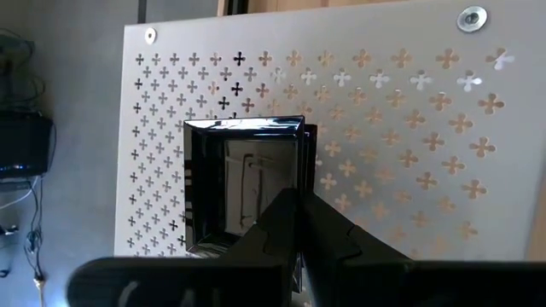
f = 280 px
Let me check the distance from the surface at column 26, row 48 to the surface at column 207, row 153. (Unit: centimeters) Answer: 290
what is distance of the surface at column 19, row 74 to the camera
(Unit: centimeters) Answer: 222
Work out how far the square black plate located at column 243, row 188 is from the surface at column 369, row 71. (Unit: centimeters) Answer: 8
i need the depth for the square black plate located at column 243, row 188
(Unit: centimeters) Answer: 14
